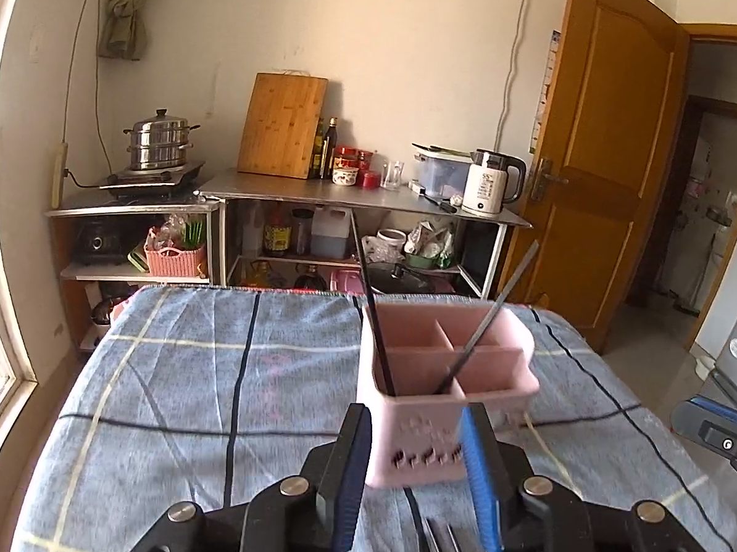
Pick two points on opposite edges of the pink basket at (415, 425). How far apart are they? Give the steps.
Real size ~ 17.0 cm
Edges: (447, 303), (447, 480)
Apparent size = 480 - 303 = 177 px
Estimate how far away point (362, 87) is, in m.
1.39
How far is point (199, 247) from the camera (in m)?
1.13
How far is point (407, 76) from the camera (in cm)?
140.9
